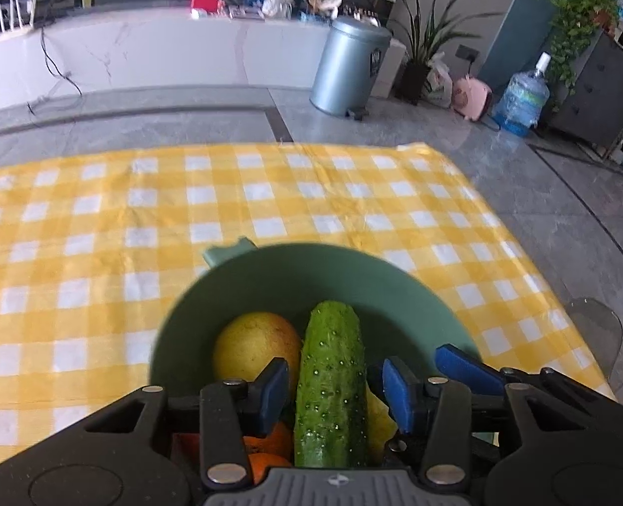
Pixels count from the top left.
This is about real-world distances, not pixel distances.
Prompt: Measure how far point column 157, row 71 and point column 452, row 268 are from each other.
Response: 1.45 m

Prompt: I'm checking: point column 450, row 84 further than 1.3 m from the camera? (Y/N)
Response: Y

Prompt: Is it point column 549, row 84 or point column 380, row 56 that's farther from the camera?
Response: point column 549, row 84

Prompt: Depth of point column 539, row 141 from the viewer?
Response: 2.15 m

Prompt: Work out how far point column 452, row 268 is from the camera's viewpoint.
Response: 0.38 m

